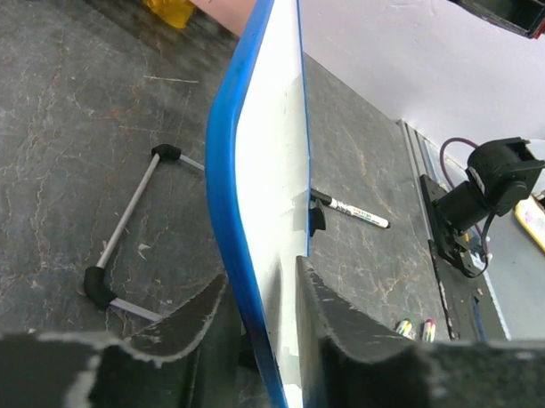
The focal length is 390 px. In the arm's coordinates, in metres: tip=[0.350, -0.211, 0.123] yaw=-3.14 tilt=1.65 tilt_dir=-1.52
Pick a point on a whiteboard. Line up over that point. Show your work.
Whiteboard: pixel (253, 235)
Going straight down, the gripper lands at: (165, 369)
Error right in the picture ≈ -0.028 m (as if seen from straight overhead; perspective puts the point's pixel right of the landing spot)
Error up in the picture ≈ -0.029 m (as if seen from straight overhead; perspective puts the point's pixel above the landing spot)
Picture right, in the arm's axes = (cos(yaw), sin(yaw)) = (cos(-3.14), sin(-3.14)) = (-1.000, -0.002)
Picture up, in the arm's axes = (-sin(yaw), cos(yaw)) = (0.002, -1.000)
Move = error right × picture right + error up × picture up = -0.028 × (-1.000, -0.002) + (-0.029) × (0.002, -1.000) = (0.028, 0.029) m
Target = tip + move = (0.350, -0.211) + (0.028, 0.029) = (0.378, -0.182) m
Length of the move = √(0.028² + 0.029²) = 0.040 m
Lined up before the move (within 0.02 m)? 0.040 ≥ 0.02, so no
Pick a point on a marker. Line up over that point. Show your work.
Marker: pixel (366, 215)
Going straight down, the gripper lands at: (165, 369)
Error right in the picture ≈ 0.206 m
Error up in the picture ≈ 0.235 m
Picture right, in the arm's axes = (cos(yaw), sin(yaw)) = (cos(-3.14), sin(-3.14)) = (-1.000, -0.002)
Picture up, in the arm's axes = (-sin(yaw), cos(yaw)) = (0.002, -1.000)
Move = error right × picture right + error up × picture up = 0.206 × (-1.000, -0.002) + 0.235 × (0.002, -1.000) = (-0.206, -0.235) m
Target = tip + move = (0.350, -0.211) + (-0.206, -0.235) = (0.144, -0.446) m
Length of the move = √((-0.206)² + (-0.235)²) = 0.313 m
Lined up before the move (within 0.02 m)? 0.313 ≥ 0.02, so no
